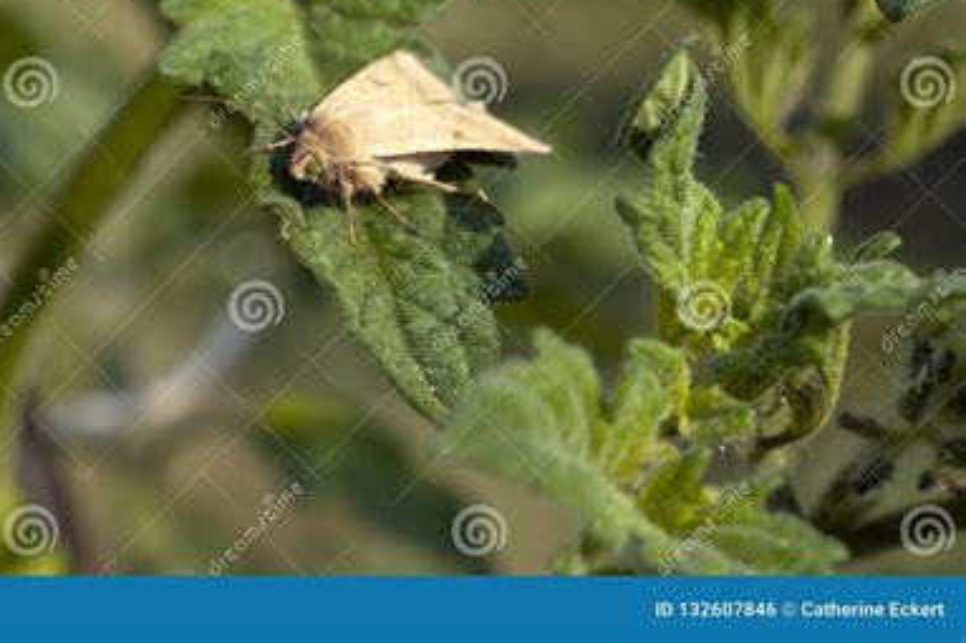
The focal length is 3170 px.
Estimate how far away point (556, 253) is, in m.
0.318
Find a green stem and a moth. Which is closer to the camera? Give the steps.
Green stem: at (34, 276), depth ≈ 24.9 cm
Moth: at (392, 132), depth ≈ 22.1 cm
Compare the depths: 22.1 < 24.9
Answer: moth
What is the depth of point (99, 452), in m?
0.308
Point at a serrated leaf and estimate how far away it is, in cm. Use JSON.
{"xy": [389, 255], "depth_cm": 21.3}
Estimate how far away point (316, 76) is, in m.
0.228
